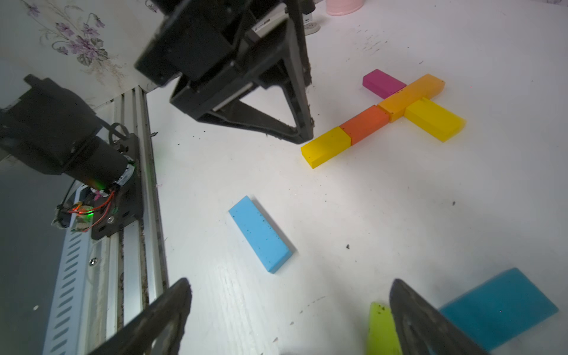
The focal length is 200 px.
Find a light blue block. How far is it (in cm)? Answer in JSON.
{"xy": [259, 234], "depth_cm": 21.6}
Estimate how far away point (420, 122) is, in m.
0.255
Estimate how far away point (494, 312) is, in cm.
14.6
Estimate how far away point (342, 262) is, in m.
0.196
